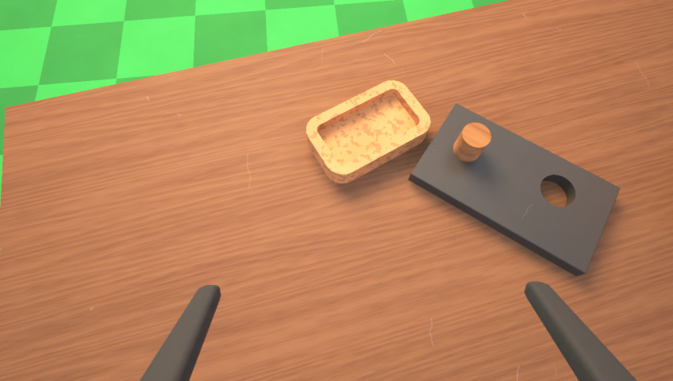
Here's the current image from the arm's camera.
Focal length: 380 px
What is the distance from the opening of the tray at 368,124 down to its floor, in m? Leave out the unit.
0.008
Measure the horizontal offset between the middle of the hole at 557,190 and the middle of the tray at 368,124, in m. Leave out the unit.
0.129
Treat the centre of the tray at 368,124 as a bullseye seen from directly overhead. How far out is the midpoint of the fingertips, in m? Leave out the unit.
0.123
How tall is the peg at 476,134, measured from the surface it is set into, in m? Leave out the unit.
0.020
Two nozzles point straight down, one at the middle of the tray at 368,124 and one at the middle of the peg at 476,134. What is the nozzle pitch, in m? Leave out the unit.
0.068
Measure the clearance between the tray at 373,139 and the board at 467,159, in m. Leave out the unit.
0.006
